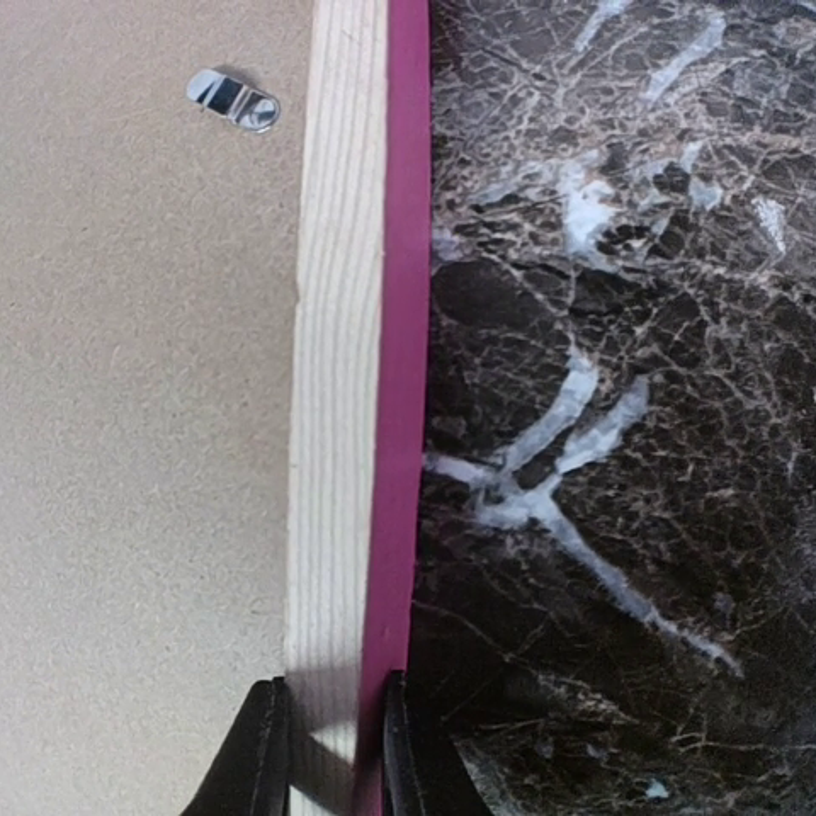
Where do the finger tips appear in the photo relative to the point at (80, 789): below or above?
The finger tips appear above the point at (80, 789) in the photo.
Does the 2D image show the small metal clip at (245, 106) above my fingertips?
Yes.
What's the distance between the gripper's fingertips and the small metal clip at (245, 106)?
About 4.5 in from the small metal clip at (245, 106).
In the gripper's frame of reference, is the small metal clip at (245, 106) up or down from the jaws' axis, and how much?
The TCP, moving up or down in gripper coordinates to center on the small metal clip at (245, 106), needs to go 3.8 in up.
